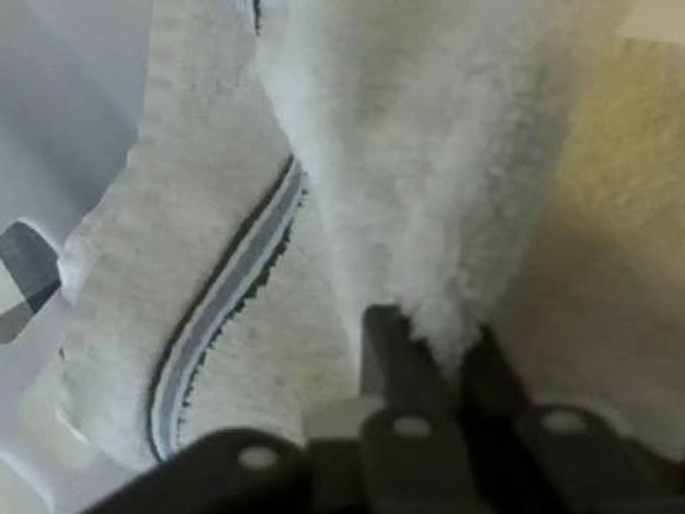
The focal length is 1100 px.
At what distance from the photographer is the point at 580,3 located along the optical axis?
0.150 meters

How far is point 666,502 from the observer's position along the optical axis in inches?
4.29

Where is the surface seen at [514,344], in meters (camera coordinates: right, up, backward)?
(0.026, -0.013, -0.174)

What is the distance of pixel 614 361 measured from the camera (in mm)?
175

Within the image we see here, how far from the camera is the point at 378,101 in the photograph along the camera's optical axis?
17.2 cm

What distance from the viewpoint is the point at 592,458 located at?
124mm

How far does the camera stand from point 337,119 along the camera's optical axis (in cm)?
17.5

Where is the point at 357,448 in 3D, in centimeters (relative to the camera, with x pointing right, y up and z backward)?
(0.2, -2.2, -13.0)

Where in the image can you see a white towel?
(438,77)

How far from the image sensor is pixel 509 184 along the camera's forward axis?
0.154m

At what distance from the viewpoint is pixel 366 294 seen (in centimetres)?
17.1
